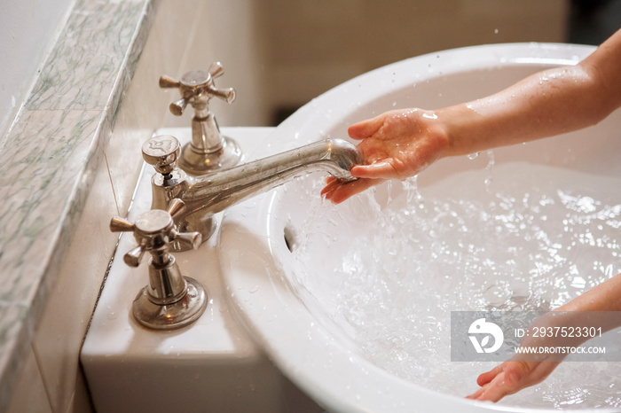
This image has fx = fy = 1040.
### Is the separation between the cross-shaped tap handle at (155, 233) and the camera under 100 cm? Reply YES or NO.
YES

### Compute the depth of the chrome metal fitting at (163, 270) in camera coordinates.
73.4 cm

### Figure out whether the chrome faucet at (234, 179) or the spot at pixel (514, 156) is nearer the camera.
the chrome faucet at (234, 179)

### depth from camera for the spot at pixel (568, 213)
98.1 cm

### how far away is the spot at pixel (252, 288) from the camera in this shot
76.4 cm

